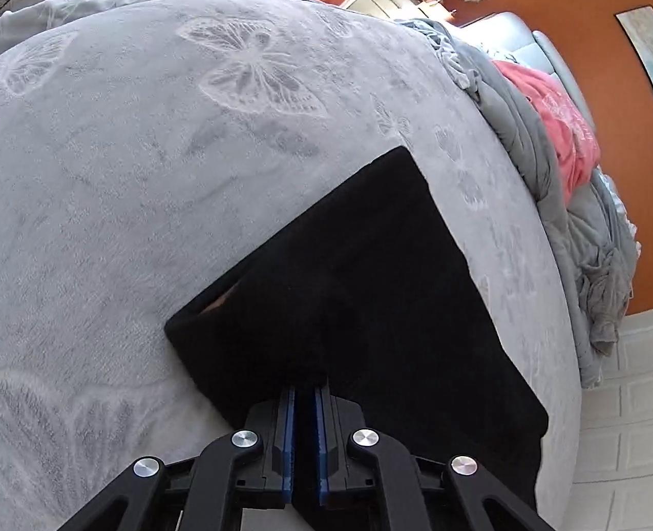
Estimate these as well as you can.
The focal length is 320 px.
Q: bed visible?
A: Yes
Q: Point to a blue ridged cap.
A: Not in frame
